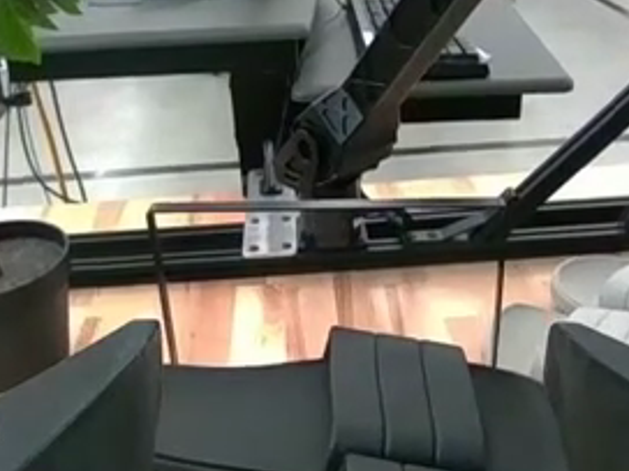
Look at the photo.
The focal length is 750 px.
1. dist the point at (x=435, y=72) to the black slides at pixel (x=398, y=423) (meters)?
0.652 m
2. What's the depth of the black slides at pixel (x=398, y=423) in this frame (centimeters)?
37.2 cm
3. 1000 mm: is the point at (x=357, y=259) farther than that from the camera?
no
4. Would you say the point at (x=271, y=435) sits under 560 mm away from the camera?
yes
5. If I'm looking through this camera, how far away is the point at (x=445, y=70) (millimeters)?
946 mm
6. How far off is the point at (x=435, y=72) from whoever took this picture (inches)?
37.1 in
